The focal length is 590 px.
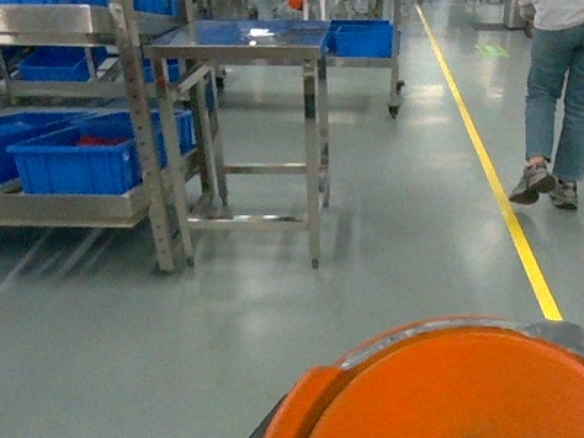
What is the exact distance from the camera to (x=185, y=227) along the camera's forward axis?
215.1cm

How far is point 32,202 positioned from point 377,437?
6.689 feet

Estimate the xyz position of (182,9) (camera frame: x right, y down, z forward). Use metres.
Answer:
(-0.406, -0.791, 2.370)

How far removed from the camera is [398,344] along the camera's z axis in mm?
71

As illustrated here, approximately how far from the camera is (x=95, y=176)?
6.291 feet

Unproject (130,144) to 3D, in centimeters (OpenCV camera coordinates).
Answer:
(-50.7, -23.0, 196.2)

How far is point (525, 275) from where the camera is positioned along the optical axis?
2.052 meters

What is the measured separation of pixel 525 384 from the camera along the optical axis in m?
0.065

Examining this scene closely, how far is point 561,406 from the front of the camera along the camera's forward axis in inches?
2.50

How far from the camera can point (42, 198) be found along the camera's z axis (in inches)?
75.96

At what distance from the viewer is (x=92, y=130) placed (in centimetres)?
235.3

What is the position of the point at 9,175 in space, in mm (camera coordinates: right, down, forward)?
(-965, -143, 2158)

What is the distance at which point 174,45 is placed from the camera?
1.884m
